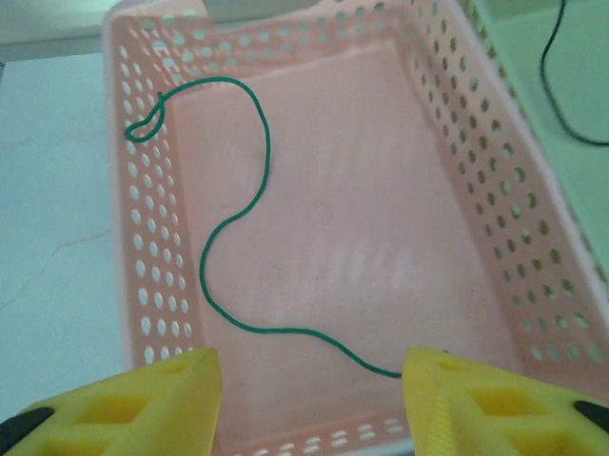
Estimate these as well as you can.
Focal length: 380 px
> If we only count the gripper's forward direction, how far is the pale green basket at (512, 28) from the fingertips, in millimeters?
268
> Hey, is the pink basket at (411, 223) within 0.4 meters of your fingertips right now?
yes
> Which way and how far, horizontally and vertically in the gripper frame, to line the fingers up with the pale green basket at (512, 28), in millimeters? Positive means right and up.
(162, 88)
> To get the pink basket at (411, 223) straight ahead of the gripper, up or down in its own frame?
down
